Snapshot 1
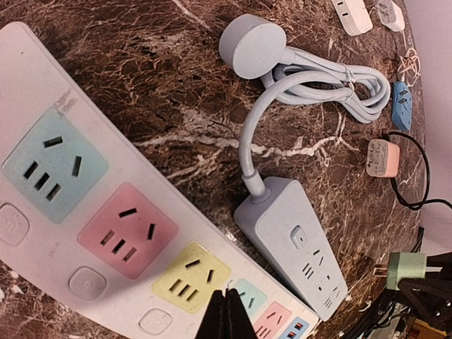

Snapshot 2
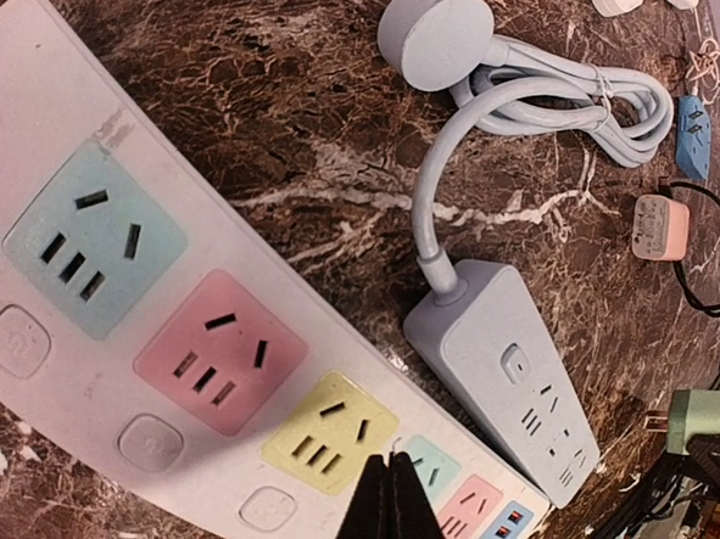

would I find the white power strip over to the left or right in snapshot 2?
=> Left
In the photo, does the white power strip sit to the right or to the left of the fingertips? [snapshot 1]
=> Left
